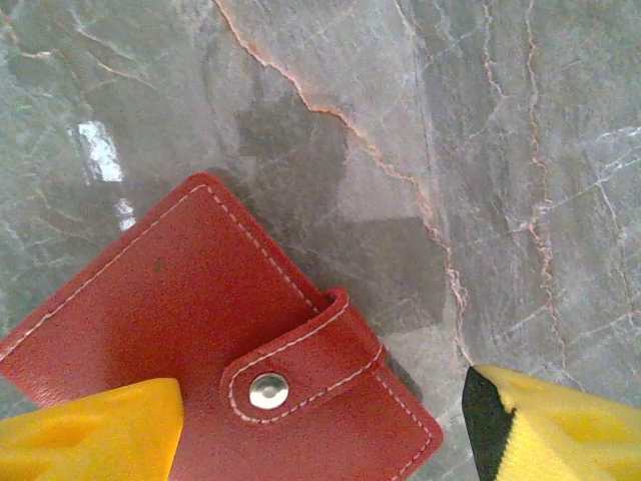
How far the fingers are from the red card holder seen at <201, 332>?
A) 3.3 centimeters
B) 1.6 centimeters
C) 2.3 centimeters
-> A)
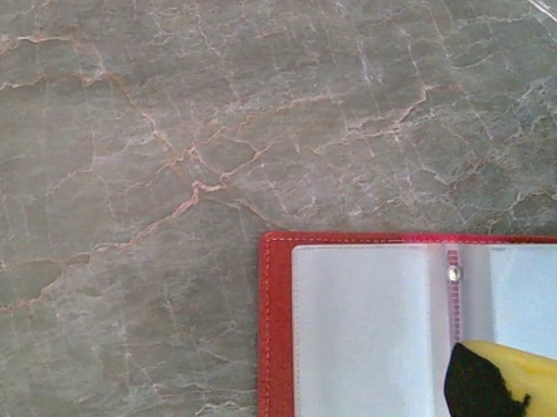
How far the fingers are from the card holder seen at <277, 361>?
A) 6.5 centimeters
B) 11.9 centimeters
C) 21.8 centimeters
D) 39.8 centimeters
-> B)
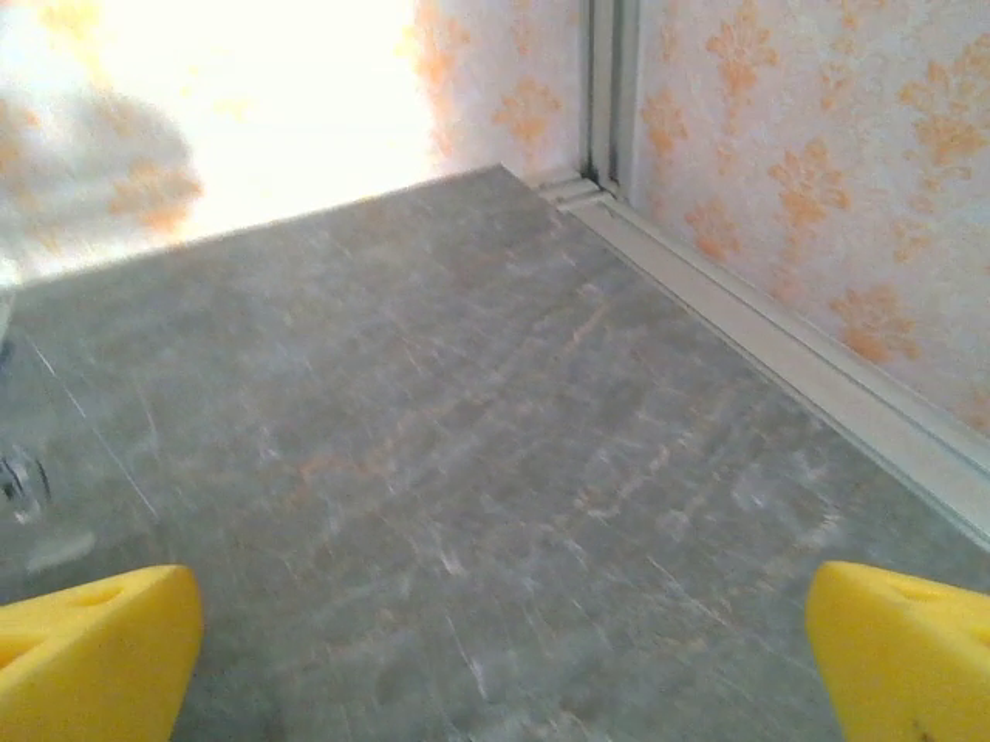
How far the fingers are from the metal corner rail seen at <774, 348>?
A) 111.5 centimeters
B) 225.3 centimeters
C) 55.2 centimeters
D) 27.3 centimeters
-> D)
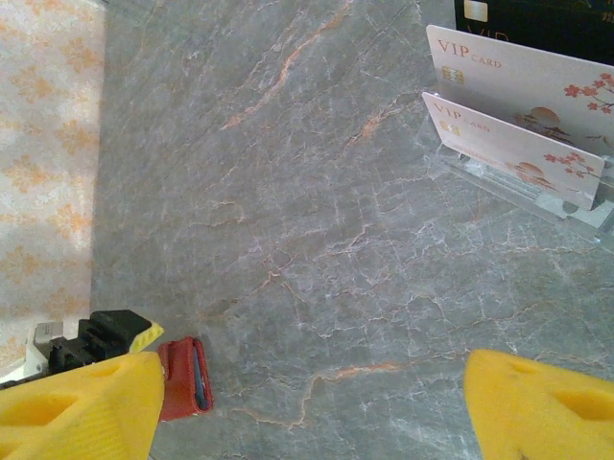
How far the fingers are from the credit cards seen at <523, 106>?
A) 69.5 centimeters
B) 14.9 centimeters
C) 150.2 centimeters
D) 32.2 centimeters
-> B)
